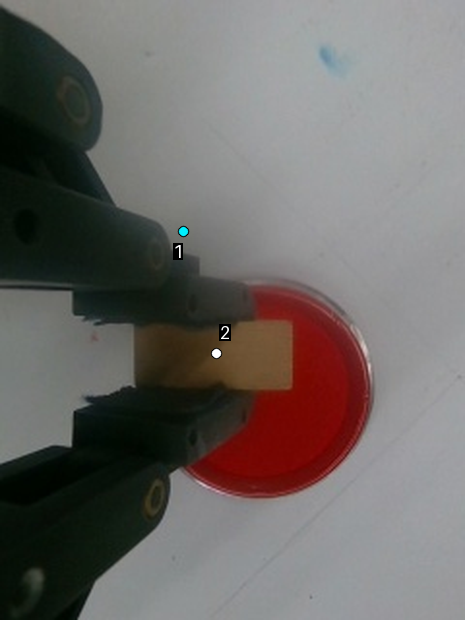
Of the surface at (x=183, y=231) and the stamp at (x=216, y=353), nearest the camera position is the stamp at (x=216, y=353).
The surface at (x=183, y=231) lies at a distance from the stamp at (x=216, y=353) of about 7.3 cm.
